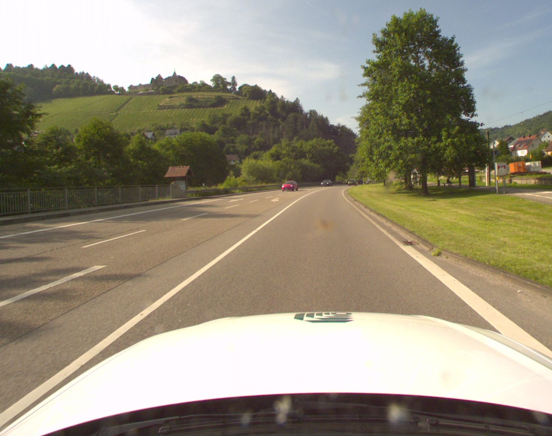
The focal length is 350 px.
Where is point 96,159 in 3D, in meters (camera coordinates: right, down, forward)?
(-23.75, -8.07, 50.25)

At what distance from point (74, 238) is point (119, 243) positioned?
1.99 meters

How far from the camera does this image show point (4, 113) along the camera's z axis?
76.8 feet

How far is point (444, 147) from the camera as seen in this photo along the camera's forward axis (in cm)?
2329

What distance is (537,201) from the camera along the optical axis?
602 inches

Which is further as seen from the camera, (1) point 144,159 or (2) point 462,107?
(1) point 144,159

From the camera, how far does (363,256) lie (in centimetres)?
698

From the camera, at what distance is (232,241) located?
9.42 meters

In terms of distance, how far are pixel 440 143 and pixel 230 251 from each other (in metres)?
20.6

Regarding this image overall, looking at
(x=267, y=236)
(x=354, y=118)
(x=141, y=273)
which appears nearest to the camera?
(x=141, y=273)

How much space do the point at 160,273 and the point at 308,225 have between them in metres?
6.37

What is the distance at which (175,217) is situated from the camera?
16286mm

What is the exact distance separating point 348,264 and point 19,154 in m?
24.0

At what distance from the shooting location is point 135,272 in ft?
21.4

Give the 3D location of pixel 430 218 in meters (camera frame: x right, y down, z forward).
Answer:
(5.57, 0.01, 12.22)

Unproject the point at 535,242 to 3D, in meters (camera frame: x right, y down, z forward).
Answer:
(5.64, 0.55, 7.17)

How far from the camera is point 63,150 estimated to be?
127 ft

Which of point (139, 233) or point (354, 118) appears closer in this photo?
point (139, 233)

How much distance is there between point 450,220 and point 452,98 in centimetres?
1807

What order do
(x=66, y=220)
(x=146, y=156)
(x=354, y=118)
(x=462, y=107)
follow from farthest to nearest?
(x=146, y=156) → (x=354, y=118) → (x=462, y=107) → (x=66, y=220)

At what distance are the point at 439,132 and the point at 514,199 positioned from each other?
8.84 metres

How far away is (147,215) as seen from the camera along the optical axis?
17.5 metres
